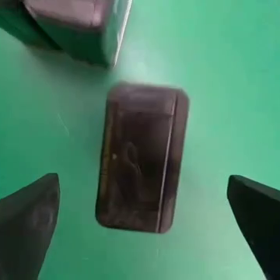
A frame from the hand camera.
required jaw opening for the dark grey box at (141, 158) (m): 0.031
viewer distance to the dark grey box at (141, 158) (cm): 9.6
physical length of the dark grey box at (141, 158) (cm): 5.7
